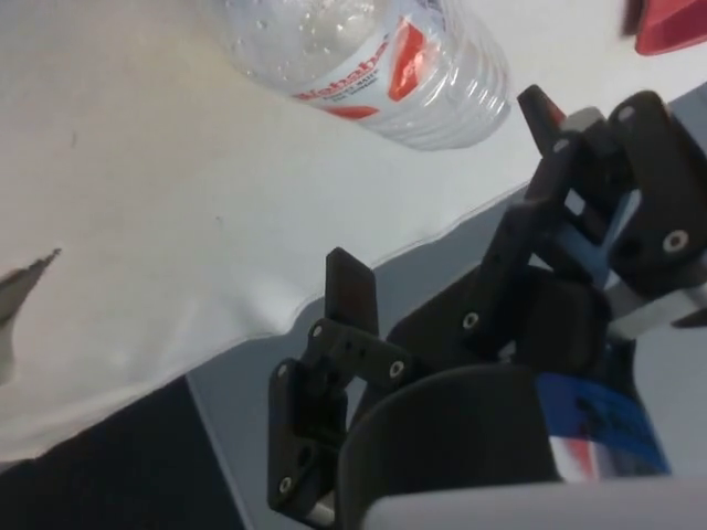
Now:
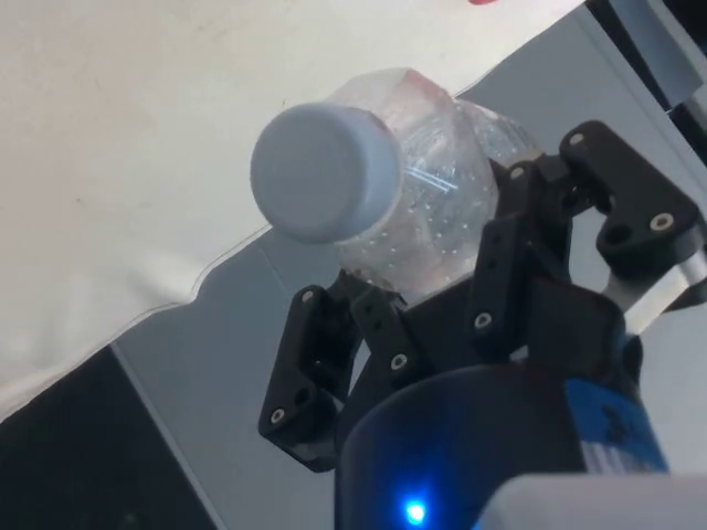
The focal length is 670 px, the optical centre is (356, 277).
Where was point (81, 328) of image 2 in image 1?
[178, 348]
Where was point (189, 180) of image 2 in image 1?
[318, 210]
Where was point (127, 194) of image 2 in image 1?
[260, 218]
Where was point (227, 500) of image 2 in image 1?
out of view
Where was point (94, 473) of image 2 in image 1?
[153, 495]
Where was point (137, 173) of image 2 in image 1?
[275, 197]
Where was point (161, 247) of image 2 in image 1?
[272, 275]
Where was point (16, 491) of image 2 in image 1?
[76, 505]
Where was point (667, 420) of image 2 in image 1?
out of view
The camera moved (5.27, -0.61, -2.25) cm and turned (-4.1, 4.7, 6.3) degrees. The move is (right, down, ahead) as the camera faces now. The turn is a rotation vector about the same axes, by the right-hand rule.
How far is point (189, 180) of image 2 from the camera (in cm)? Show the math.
Match in image 1: (318, 210)
Lens distortion: small
Corrected for the turn = (318, 210) rotated by (4.1, -4.7, -6.3) degrees = (252, 168)
Disparity in x = 252 - 189 = 63 px
Pixels from centre = 252 - 356 = -104 px
Depth = (focal length * move right - pixels from centre * move ahead) / disparity = (670 * 5.27 - (-104) * (-2.25)) / 63 = (3530.9 - 234) / 63 = 3296.9 / 63 = 52.3 cm
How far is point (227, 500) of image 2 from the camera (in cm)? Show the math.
Match in image 1: out of view, so can't triangulate
Estimated depth: about 143.8 cm
